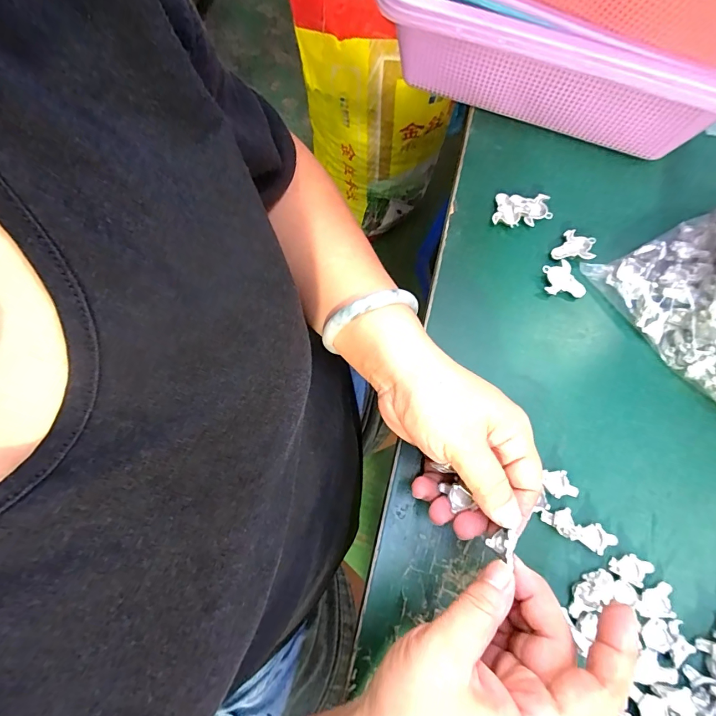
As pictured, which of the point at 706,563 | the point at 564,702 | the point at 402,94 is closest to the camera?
the point at 564,702

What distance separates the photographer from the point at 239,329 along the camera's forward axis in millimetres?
168

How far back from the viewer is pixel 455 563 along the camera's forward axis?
0.839 ft

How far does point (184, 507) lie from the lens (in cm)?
15.1

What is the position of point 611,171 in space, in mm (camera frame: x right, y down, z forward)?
(226, -166, 355)

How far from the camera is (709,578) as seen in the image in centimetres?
25.9

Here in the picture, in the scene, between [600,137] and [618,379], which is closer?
[618,379]

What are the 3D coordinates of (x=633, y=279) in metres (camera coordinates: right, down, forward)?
(0.213, -0.061, 0.309)

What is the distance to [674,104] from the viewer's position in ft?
0.936

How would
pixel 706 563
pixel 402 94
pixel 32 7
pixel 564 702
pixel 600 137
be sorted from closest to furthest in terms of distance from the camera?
pixel 32 7, pixel 564 702, pixel 706 563, pixel 600 137, pixel 402 94

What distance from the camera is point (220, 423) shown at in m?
0.157

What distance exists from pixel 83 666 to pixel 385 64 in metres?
0.864

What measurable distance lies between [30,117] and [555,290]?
31.9 centimetres

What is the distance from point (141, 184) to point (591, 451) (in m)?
0.309

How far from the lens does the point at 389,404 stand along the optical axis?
0.242m

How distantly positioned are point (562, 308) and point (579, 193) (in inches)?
4.53

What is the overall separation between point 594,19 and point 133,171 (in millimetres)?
329

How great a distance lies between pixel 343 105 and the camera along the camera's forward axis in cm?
78.6

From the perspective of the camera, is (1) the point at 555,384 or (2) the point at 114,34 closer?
(2) the point at 114,34

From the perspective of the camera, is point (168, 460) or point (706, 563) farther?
point (706, 563)

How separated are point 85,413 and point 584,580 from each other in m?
0.291

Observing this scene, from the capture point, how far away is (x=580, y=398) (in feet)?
0.967

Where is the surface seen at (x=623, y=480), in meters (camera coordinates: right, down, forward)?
(0.184, 0.085, 0.276)
